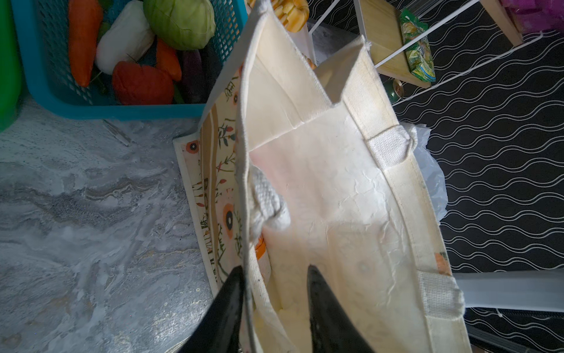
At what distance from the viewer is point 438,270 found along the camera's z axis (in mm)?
200

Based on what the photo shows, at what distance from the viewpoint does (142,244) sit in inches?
11.53

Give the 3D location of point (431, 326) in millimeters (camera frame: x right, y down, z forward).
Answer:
(154, 150, 197)

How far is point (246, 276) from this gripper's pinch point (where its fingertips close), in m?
0.016

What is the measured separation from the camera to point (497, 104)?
546 mm

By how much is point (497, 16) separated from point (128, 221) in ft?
2.182

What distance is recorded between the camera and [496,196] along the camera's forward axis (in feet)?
1.861

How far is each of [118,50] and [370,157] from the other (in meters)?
0.356

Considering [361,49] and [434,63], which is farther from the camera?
[434,63]

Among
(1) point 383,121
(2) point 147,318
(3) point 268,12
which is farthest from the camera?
(2) point 147,318

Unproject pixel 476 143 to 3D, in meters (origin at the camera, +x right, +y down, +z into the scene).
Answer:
(0.598, -0.059, 0.592)

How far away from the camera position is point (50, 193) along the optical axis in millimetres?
253

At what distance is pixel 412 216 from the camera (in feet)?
0.709

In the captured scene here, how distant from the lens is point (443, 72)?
639 mm

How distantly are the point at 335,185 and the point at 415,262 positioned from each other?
0.111 meters

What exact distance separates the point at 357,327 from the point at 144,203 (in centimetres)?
33.6

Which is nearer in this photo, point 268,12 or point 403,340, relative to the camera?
point 268,12

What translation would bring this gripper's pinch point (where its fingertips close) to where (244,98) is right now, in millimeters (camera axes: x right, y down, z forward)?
(-16, -82, 6)

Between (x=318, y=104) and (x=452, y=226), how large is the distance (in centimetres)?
80.0

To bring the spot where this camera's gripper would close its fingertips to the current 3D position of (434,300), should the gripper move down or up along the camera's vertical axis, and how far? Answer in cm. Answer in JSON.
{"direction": "down", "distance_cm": 7.6}

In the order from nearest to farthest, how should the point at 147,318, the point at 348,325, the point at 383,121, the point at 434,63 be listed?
the point at 348,325 < the point at 383,121 < the point at 147,318 < the point at 434,63

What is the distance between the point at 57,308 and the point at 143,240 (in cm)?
10.4

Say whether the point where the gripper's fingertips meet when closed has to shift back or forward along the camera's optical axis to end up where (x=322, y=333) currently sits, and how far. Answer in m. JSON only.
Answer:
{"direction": "back", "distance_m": 0.031}

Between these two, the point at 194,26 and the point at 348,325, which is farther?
the point at 194,26

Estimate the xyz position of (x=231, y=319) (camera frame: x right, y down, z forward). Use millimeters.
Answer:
(-16, 50, 69)

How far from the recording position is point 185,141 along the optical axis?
349 mm

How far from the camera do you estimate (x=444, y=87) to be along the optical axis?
642mm
